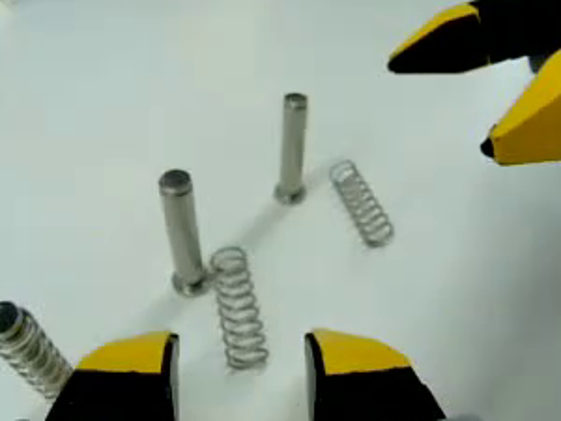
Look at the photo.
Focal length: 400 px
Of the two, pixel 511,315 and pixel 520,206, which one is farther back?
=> Pixel 520,206.
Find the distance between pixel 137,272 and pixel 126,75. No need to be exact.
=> 23 centimetres.
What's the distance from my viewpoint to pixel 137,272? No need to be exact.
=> 17 centimetres.
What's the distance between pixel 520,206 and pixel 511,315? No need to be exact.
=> 8 centimetres.
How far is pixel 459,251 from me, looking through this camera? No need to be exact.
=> 19 centimetres.
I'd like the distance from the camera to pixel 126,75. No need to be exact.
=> 32 centimetres.
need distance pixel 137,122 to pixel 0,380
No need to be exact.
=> 20 centimetres.
